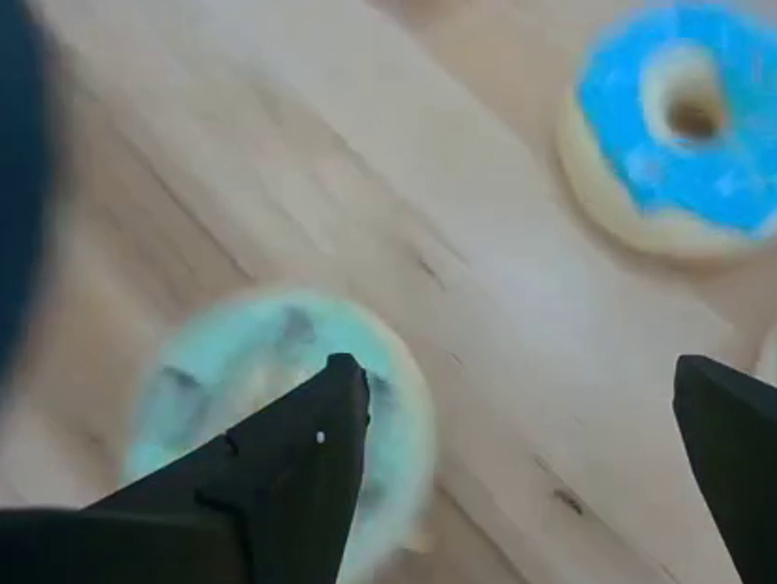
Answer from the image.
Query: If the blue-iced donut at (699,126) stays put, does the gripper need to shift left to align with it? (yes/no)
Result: no
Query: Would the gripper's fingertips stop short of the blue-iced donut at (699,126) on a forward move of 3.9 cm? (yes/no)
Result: yes
